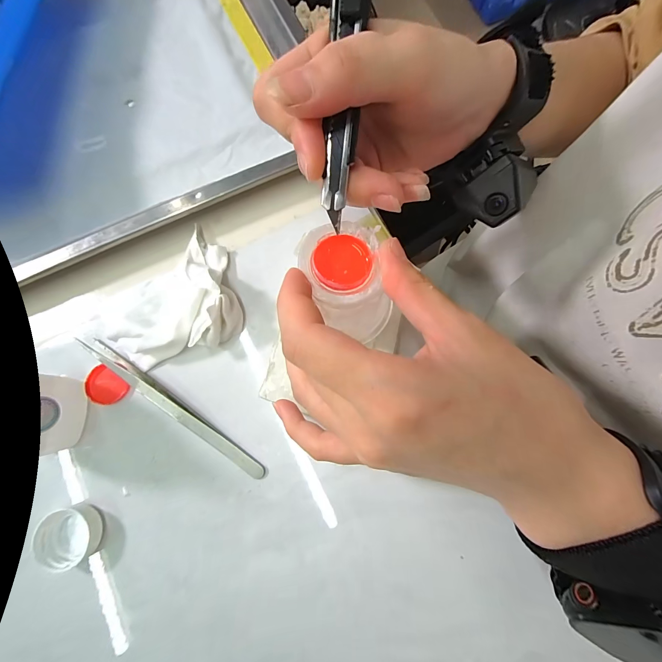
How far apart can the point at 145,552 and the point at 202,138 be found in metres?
0.27

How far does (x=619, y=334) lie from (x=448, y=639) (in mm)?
187

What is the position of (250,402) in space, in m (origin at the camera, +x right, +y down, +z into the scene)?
(-0.049, 0.043, 0.192)

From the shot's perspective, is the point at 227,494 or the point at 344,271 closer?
the point at 344,271

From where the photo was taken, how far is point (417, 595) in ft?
0.54

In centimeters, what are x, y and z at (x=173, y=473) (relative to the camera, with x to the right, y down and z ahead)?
(-9.2, 8.3, 18.3)

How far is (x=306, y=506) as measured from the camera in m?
0.18

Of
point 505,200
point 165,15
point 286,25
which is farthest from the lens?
point 165,15

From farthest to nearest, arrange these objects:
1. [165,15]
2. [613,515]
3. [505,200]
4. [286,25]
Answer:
1. [165,15]
2. [286,25]
3. [505,200]
4. [613,515]

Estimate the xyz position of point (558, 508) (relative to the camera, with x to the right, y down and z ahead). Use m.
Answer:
(0.077, 0.060, 0.107)

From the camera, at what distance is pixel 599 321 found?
18.6 centimetres

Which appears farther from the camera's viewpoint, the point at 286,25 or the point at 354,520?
the point at 286,25

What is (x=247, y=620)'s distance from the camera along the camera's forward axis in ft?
0.54

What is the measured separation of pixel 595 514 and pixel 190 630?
0.20 m

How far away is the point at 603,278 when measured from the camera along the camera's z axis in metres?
0.18

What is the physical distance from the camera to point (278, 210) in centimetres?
22.1

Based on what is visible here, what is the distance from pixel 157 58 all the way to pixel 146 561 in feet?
1.17

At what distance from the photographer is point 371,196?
13.6 cm

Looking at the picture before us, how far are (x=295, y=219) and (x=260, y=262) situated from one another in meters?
0.04

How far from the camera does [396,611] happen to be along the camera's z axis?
16.2 centimetres

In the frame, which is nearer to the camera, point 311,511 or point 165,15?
point 311,511

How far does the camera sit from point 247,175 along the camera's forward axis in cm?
20.7
